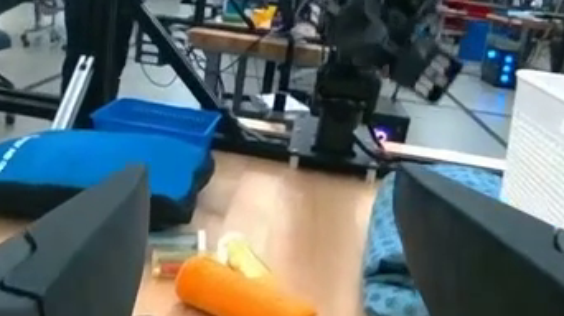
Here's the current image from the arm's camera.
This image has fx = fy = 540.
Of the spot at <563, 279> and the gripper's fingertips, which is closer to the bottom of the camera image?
the spot at <563, 279>
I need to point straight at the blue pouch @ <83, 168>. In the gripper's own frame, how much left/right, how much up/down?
left by 15.3 cm, down by 19.3 cm
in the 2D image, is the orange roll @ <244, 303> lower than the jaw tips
yes
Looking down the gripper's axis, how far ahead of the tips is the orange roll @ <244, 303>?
21.3 cm
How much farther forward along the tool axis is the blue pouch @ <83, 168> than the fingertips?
36.6 cm
